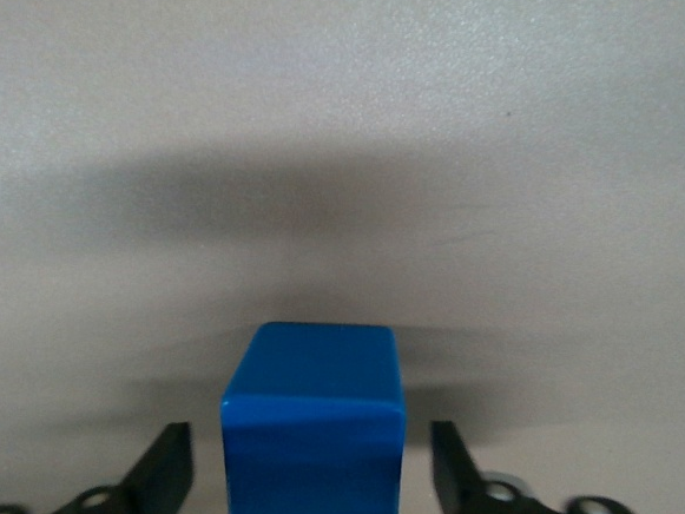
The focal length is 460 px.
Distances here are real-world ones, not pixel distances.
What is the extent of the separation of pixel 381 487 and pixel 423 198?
0.090 meters

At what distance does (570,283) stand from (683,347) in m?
0.050

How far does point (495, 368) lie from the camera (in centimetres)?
16.9

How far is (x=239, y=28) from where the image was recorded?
14.1cm

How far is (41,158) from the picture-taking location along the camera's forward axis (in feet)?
0.504

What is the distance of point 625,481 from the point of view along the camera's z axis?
7.11 inches

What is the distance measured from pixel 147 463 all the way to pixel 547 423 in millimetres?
143

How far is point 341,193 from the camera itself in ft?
0.503

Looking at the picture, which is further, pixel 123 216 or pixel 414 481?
pixel 414 481

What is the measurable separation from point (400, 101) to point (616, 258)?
91 mm

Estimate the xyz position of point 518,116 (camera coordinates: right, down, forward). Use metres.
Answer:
(0.056, -0.045, 0.145)

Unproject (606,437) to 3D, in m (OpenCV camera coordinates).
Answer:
(0.103, 0.071, 0.175)

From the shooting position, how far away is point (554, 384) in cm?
17.0

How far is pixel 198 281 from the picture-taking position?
6.44 inches

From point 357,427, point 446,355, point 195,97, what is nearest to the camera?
point 357,427

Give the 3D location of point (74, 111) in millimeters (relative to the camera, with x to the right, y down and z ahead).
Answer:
(-88, -48, 149)

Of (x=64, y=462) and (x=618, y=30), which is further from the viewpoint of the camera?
(x=64, y=462)

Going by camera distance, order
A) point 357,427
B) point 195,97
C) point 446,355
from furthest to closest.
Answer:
point 446,355 → point 195,97 → point 357,427

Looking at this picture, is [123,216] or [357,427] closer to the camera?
[357,427]

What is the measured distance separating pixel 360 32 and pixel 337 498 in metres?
0.139

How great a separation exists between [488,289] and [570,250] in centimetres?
3.0

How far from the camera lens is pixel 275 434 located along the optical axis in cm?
12.6

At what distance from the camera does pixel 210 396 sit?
0.176 m
